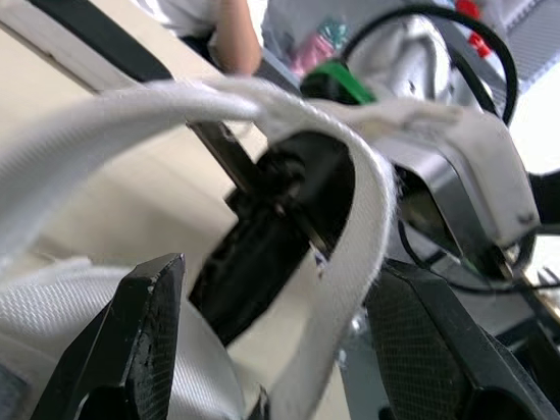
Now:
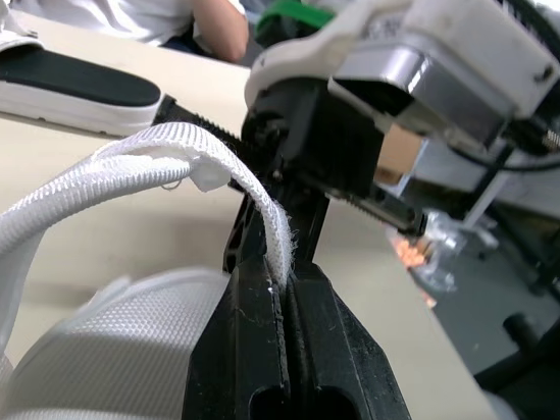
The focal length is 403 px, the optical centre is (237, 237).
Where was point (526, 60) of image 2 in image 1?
[520, 204]
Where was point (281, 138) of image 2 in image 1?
[293, 180]
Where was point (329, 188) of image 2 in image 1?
[319, 239]
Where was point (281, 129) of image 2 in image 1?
[294, 172]
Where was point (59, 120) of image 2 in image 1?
[67, 64]
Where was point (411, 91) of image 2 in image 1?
[431, 189]
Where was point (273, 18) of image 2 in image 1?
[323, 77]
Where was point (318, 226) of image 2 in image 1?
[293, 268]
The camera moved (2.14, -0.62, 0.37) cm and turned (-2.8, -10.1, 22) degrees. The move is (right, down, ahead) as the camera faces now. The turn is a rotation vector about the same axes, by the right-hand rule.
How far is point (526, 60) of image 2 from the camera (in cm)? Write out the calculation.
Same point in image 1: (520, 204)
Lens distortion: small
Corrected for the turn = (520, 204) rotated by (2.8, 10.1, -22) degrees = (600, 41)
Disparity in x = 600 − 526 = 74 px
Pixels from centre = 600 − 237 = 363 px
Depth = (focal length × move right − pixels from centre × move ahead) / disparity = (403 × 2.14 − 363 × 0.37) / 74 = (862.42 − 134.31) / 74 = 728.11 / 74 = 9.8 cm
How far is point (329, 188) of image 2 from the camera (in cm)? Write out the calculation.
Same point in image 1: (319, 239)
Lens distortion: small
Corrected for the turn = (319, 239) rotated by (2.8, 10.1, -22) degrees = (386, 173)
Disparity in x = 386 − 329 = 57 px
Pixels from centre = 386 − 237 = 149 px
Depth = (focal length × move right − pixels from centre × move ahead) / disparity = (403 × 2.14 − 149 × 0.37) / 57 = (862.42 − 55.13) / 57 = 807.29 / 57 = 14.2 cm
